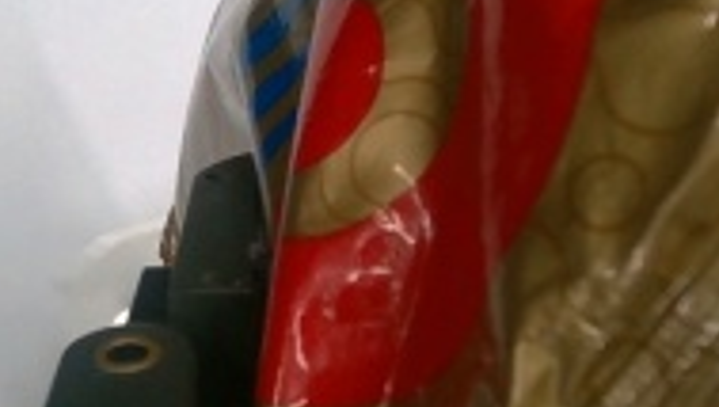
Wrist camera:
Operator: Okay, how far behind the point at <169, 397> does the point at <127, 256> sit?
Robot: 9.5 inches
Operator: Report the point-to-point distance between the point at <127, 256> and the packet located at <652, 249>.
Robot: 11.1 inches
Operator: The packet located at <652, 249> — depth?
Robot: 2.2 inches
Operator: Judge whether the point at <427, 138> lies more than 1.2 inches away from the camera. Return a boolean.
Robot: True
